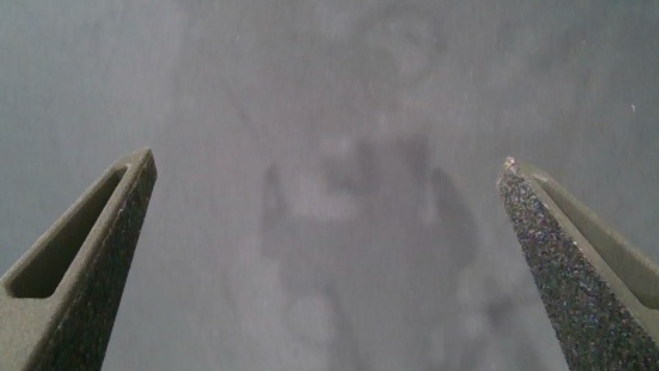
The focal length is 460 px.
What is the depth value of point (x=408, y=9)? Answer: The camera is 11 in from point (x=408, y=9).
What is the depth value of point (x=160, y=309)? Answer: The camera is 12 in from point (x=160, y=309).
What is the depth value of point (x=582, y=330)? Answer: The camera is 4 in from point (x=582, y=330).
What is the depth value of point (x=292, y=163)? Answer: The camera is 11 in from point (x=292, y=163).
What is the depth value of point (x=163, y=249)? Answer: The camera is 12 in from point (x=163, y=249).
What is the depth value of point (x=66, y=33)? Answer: The camera is 11 in from point (x=66, y=33).
